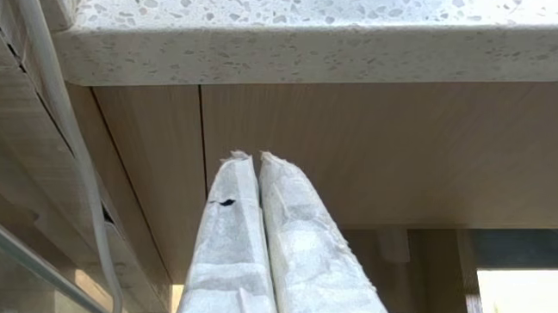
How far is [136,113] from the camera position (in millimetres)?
289

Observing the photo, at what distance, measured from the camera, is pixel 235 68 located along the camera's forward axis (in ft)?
0.73

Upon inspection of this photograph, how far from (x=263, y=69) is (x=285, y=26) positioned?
0.03m

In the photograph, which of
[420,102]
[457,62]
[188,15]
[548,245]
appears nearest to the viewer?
[188,15]

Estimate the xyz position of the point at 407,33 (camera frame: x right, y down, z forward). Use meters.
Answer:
(0.045, -0.043, 0.214)

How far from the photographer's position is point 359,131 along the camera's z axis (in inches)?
12.88

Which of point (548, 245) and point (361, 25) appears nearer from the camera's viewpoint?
point (361, 25)

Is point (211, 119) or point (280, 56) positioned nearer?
point (280, 56)

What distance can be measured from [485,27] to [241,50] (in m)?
0.09

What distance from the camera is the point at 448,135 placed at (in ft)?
1.11

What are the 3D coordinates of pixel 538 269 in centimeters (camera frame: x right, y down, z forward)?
(33.9, 15.2, 78.7)

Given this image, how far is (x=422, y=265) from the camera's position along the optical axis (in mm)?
748

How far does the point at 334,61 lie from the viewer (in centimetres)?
22.4

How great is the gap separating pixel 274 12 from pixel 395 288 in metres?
0.61

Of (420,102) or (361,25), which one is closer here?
(361,25)

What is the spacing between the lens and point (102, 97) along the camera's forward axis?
271 millimetres

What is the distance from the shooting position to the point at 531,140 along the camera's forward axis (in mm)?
348

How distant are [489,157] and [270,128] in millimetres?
146

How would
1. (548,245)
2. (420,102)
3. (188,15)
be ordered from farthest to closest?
(548,245) → (420,102) → (188,15)

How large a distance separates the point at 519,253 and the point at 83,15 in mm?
736

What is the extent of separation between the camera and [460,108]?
1.004 feet

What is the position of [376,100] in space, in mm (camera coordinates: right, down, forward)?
(47, -27, 295)

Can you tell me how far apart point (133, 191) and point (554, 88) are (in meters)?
0.26
